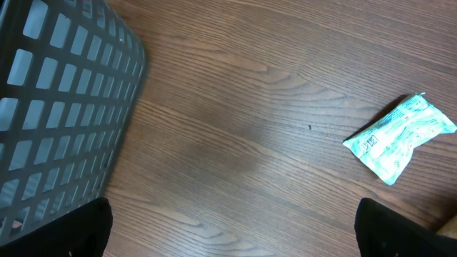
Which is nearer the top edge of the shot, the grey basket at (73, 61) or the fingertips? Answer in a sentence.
The grey basket at (73, 61) is closer to the top edge than the fingertips.

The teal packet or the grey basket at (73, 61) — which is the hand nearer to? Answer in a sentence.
The answer is the grey basket.

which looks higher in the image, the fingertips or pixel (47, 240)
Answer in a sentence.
In the image, the fingertips appear higher than pixel (47, 240).

